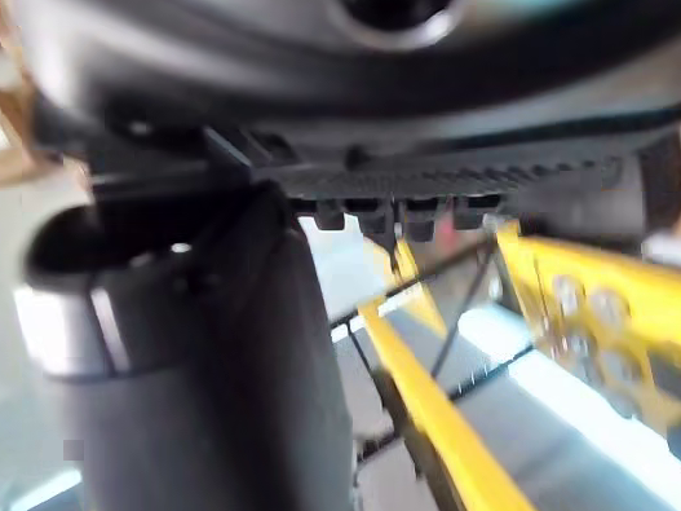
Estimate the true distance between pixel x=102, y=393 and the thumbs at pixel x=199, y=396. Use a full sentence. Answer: Pixel x=102, y=393 and the thumbs at pixel x=199, y=396 are 1.1 centimetres apart.
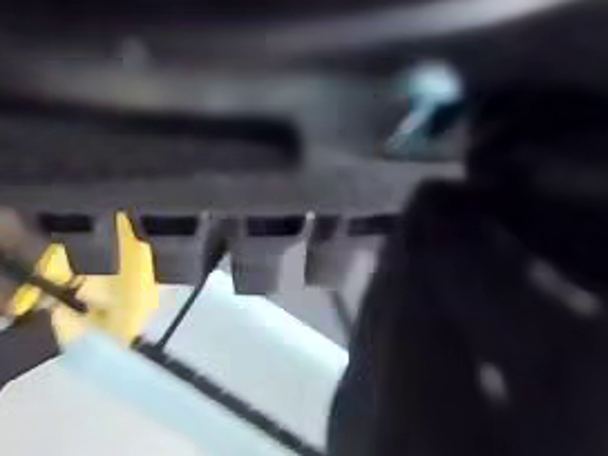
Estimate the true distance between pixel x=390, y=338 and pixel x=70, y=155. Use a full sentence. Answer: Pixel x=390, y=338 and pixel x=70, y=155 are 3.4 centimetres apart.
